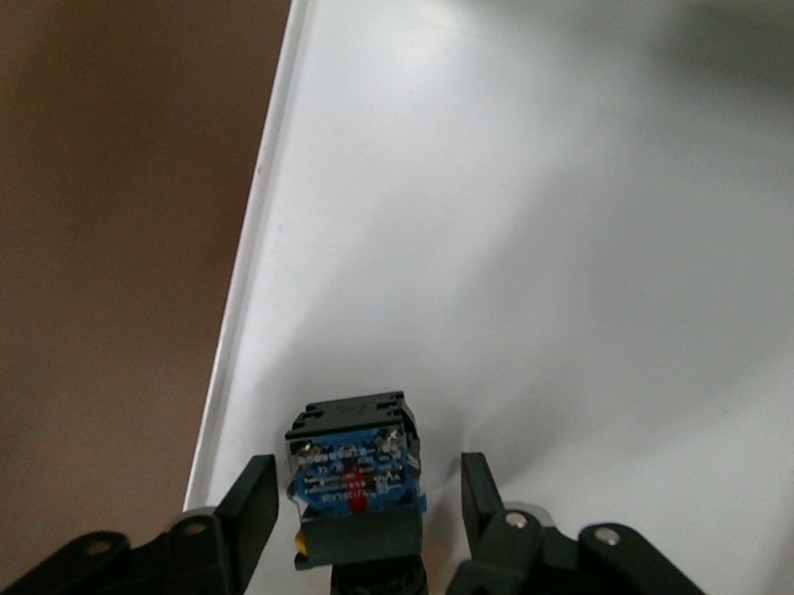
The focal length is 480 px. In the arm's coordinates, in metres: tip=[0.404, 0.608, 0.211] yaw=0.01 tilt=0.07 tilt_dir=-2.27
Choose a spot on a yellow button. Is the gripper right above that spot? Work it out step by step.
Yellow button: pixel (352, 462)
Where the gripper would land: (368, 474)
Gap right in the picture ≈ -0.001 m
Gap up in the picture ≈ 0.019 m
Picture right, in the arm's axes = (cos(yaw), sin(yaw)) = (cos(0.01), sin(0.01)) = (1.000, 0.010)
Picture up, in the arm's axes = (-sin(yaw), cos(yaw)) = (-0.010, 1.000)
Move = gap right × picture right + gap up × picture up = -0.001 × (1.000, 0.010) + 0.019 × (-0.010, 1.000) = (-0.001, 0.019) m
Goal = tip + move = (0.404, 0.608) + (-0.001, 0.019) = (0.403, 0.627) m
Distance to move = √((-0.001)² + 0.019²) = 0.019 m
Lined up (within 0.02 m)? 0.019 < 0.02, so yes
